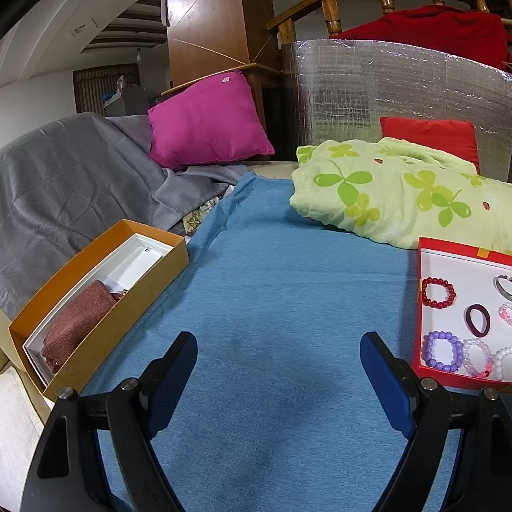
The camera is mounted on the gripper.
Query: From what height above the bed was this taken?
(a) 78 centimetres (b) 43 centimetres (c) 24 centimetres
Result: (c) 24 centimetres
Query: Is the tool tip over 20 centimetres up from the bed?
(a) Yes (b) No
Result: (b) No
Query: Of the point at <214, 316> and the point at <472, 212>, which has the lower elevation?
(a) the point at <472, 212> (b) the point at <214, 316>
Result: (b) the point at <214, 316>
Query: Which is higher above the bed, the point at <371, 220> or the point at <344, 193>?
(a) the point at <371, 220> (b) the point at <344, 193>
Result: (b) the point at <344, 193>
